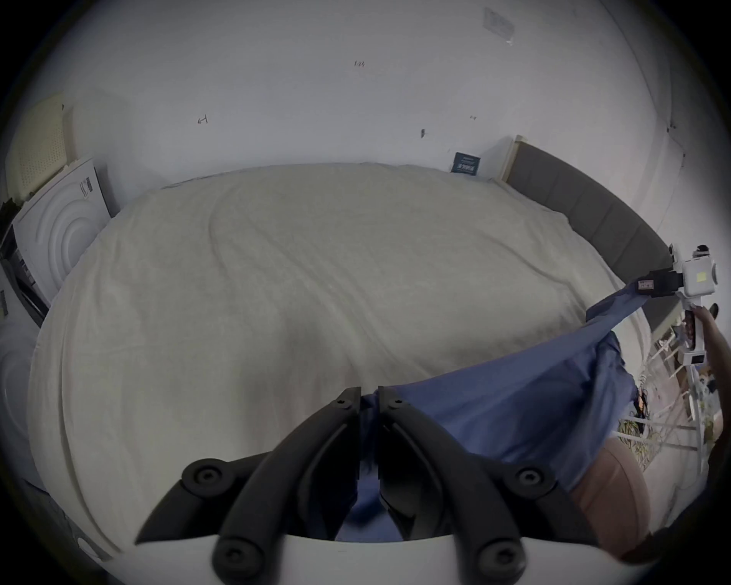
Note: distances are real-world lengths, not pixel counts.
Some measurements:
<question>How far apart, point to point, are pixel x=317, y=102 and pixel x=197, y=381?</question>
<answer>97.6 cm</answer>
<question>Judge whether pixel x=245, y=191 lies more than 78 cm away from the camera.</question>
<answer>no</answer>
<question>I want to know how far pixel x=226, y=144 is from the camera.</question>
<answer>65.0 cm</answer>
